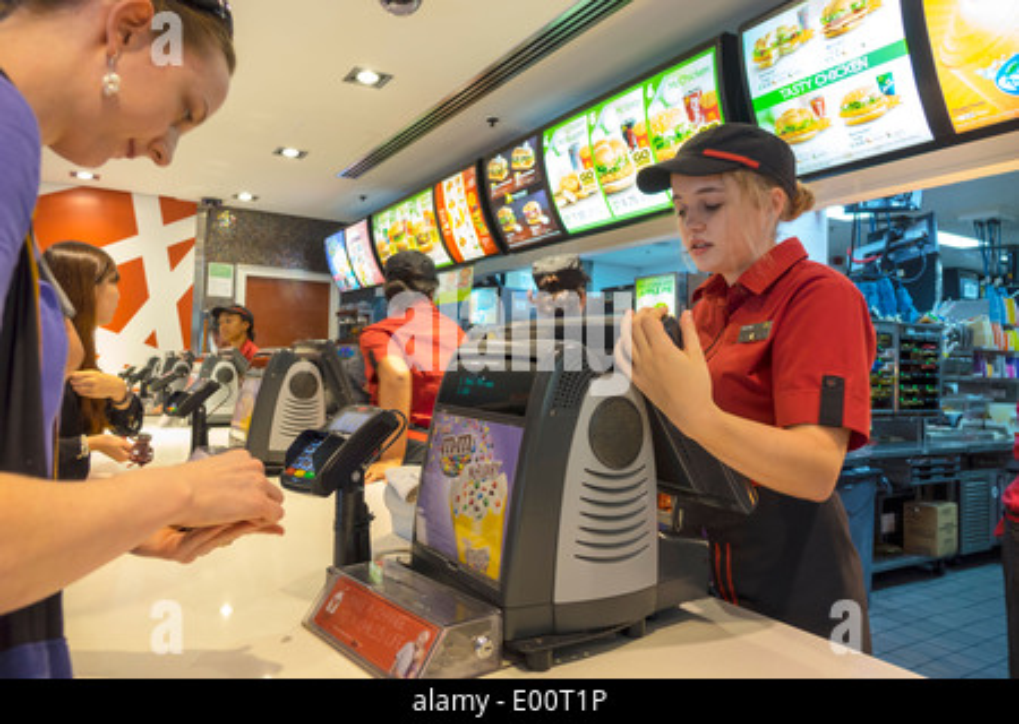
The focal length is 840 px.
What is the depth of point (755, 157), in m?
1.238
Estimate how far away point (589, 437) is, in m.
1.031
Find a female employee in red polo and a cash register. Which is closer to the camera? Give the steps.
Female employee in red polo: pixel (764, 378), depth ≈ 122.5 cm
Cash register: pixel (558, 494), depth ≈ 101.0 cm
Comparison: 101.0 < 122.5
Closer: cash register
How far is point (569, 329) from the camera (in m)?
1.112
